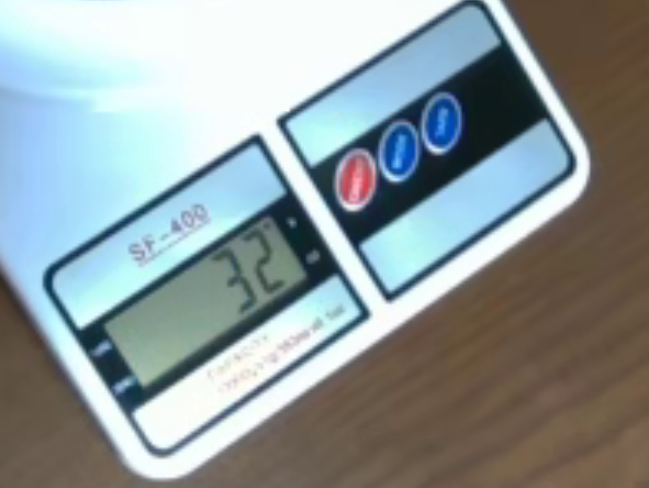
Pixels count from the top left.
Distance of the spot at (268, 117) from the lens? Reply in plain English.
I'd say 28.0 centimeters.
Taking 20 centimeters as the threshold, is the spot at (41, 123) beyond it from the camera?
Yep.
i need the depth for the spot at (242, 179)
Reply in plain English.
I'd estimate 27.5 centimeters.
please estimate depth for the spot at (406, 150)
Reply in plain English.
About 29.3 centimeters from the camera.
